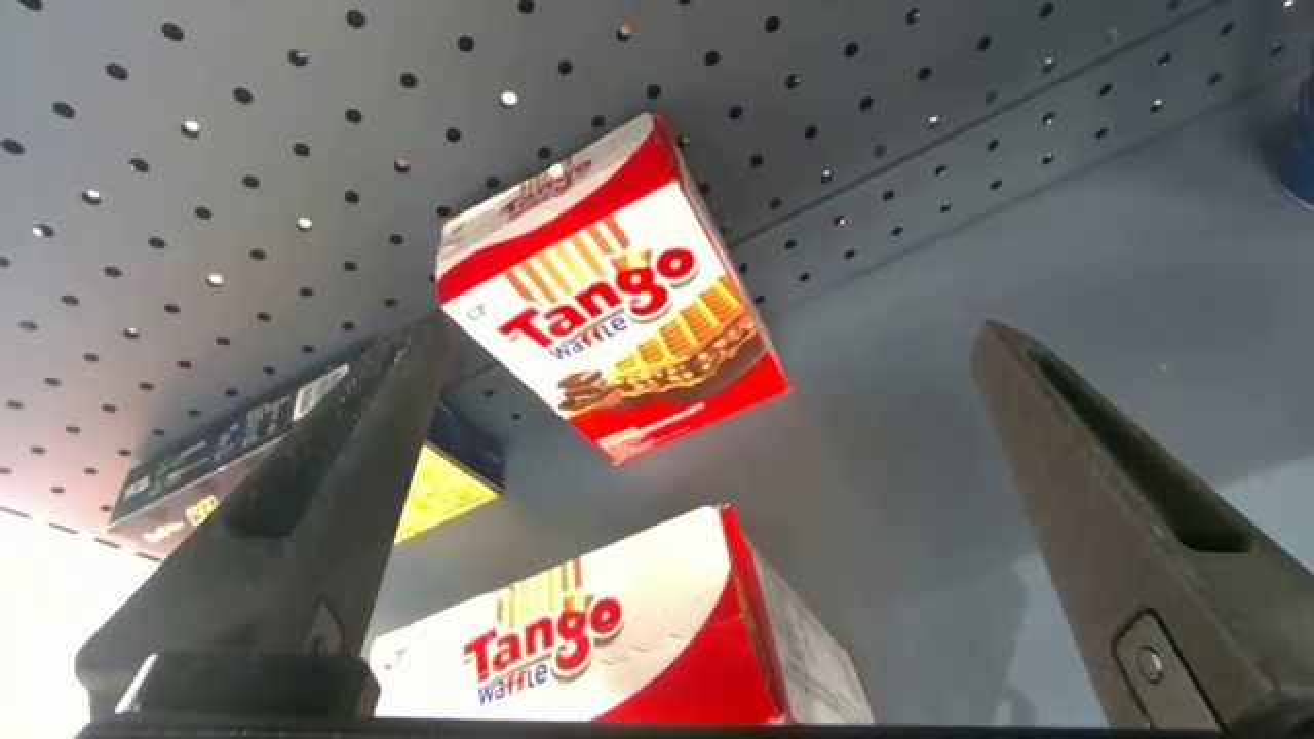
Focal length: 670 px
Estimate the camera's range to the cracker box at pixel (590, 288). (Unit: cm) Roughly 25.3 cm.
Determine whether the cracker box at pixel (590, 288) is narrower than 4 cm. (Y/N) N
